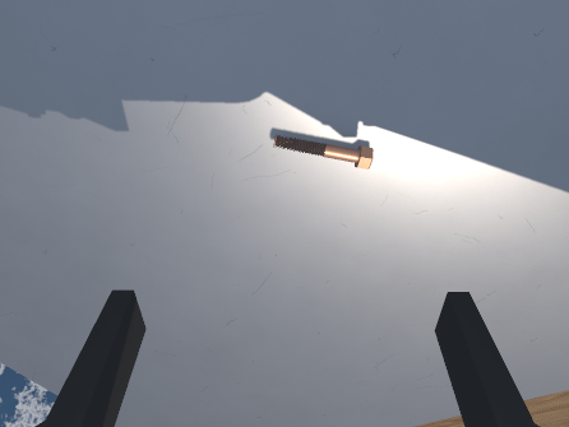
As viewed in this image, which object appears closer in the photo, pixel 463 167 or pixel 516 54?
pixel 516 54

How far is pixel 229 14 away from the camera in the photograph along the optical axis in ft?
0.52

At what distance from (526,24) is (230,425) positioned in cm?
33.7

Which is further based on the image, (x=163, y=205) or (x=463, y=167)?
(x=163, y=205)

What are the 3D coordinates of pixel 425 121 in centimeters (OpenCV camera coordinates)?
(5.9, -3.8, 17.9)

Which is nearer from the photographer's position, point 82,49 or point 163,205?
point 82,49

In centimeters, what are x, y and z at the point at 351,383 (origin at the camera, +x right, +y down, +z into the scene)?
(4.7, 11.9, 30.5)

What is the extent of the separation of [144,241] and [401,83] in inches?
5.91

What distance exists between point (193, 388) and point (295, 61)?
25.2cm

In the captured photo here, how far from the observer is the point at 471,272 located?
0.23m

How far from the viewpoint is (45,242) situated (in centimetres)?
23.4

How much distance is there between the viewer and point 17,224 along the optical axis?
227 mm

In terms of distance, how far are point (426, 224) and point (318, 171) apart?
63mm

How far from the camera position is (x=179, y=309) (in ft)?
0.86

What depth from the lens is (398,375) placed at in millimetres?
297

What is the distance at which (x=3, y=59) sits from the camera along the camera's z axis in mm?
172

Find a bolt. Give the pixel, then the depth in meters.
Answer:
[328, 151], 0.182 meters

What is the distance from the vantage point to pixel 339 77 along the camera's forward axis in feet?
0.56
